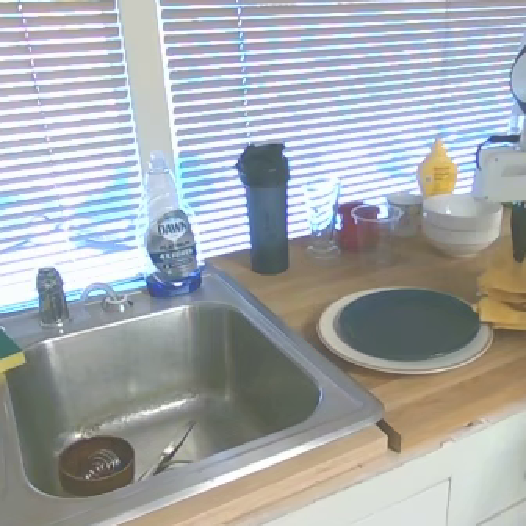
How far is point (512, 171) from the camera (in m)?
0.915
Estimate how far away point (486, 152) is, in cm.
90.4
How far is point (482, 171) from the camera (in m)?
0.903
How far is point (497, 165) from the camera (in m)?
0.900
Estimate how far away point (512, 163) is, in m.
0.911
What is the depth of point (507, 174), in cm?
91.1
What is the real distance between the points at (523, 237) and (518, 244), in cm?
1.8
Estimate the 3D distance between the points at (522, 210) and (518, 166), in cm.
7.0
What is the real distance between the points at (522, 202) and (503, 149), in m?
0.090
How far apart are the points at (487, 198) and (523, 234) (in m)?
0.098
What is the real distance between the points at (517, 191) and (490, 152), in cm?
7.6
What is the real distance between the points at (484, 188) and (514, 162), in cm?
5.9
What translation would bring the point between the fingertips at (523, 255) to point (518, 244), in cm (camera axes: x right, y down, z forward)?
-1.1, -1.7, -1.1
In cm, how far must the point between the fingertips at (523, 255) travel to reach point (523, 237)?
3.8
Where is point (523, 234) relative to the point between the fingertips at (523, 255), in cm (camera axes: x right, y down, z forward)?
-0.9, -3.3, -2.6
